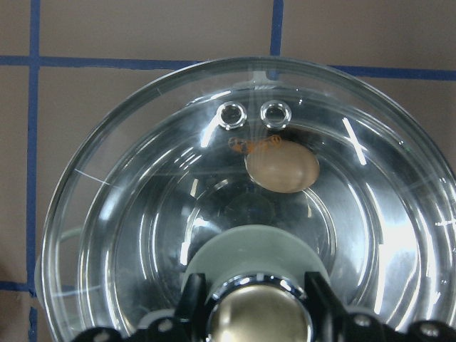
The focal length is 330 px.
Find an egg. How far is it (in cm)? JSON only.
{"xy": [286, 167], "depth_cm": 24.9}
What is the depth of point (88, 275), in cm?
20.9
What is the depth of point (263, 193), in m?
0.273
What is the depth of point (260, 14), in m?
0.320
